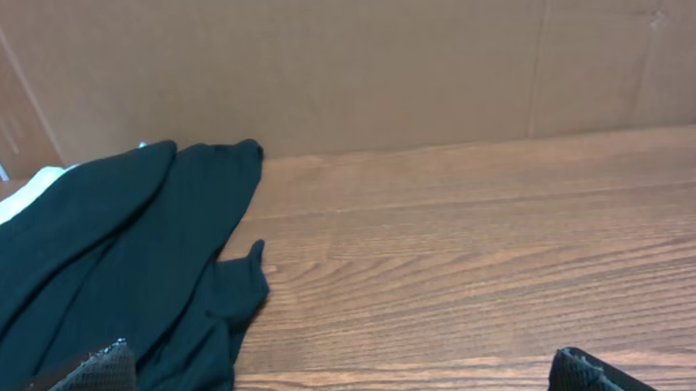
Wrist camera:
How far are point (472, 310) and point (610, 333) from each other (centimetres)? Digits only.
9.3
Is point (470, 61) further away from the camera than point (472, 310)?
yes
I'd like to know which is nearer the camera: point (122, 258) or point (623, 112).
point (122, 258)
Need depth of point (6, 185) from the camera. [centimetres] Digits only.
62.3
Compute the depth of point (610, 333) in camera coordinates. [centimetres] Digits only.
30.1
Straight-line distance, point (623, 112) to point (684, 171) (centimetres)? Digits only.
14.1
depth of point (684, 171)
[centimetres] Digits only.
49.1
